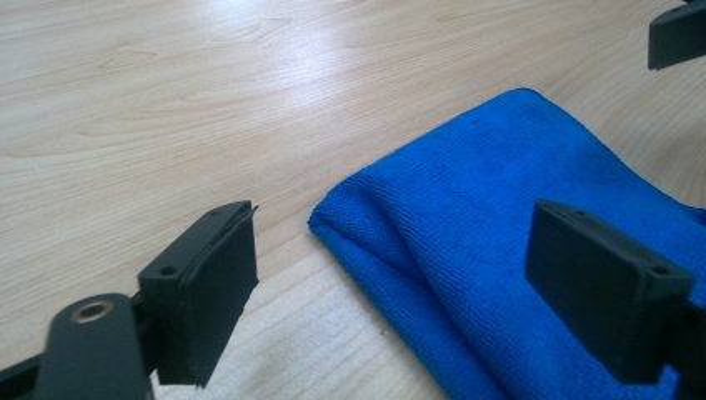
The point at <252, 137> vs the point at <492, 215>, which is nearer the lens?
The point at <492, 215>.
Which object has the greater depth, the point at <433, 345> or the point at <670, 275>?
The point at <433, 345>.
am i right that the point at <583, 52> is further from camera than the point at <620, 300>
Yes or no?
Yes.
what depth is the point at <248, 262> at
Give it in inches.
Around 3.3 in.
